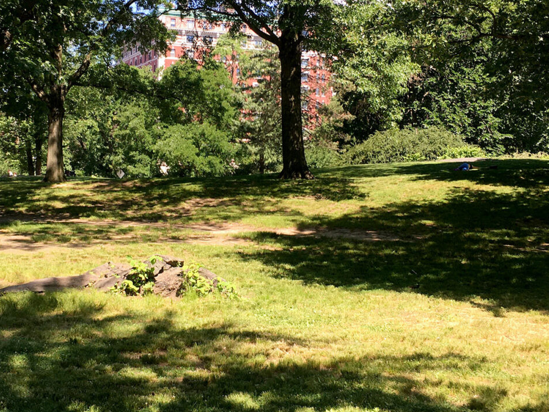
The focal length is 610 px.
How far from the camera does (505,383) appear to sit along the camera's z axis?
577 centimetres

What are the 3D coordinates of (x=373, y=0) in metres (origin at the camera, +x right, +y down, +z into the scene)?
(2.88, -6.00, 17.62)

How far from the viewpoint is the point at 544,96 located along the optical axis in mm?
11259

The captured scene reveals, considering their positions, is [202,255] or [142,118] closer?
[202,255]

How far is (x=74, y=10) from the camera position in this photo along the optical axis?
1409cm

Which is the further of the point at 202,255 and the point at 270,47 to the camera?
the point at 270,47

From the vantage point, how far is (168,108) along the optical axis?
25.7 meters

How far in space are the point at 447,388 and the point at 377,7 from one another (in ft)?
43.6

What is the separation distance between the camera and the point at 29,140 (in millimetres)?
37211

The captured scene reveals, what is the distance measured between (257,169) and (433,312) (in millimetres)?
43535

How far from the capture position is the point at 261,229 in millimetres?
15570

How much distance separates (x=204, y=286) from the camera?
866 cm

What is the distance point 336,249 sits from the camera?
42.8ft

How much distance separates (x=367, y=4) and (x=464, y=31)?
18.5 ft

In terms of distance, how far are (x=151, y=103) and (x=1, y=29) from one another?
1292 centimetres

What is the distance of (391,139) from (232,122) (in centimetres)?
1182

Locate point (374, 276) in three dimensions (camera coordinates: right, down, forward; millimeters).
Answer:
(1703, 1196, 10758)

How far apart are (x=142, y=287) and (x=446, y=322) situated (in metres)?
4.07

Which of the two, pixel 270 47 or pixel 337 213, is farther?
pixel 270 47

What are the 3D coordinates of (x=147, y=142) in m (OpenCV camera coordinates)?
(-8.83, -4.46, 41.53)

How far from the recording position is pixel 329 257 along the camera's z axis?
12.2 metres

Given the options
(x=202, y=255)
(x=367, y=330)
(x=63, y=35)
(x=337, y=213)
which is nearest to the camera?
(x=367, y=330)

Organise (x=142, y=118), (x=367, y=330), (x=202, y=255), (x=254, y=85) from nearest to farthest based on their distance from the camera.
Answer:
(x=367, y=330), (x=202, y=255), (x=142, y=118), (x=254, y=85)
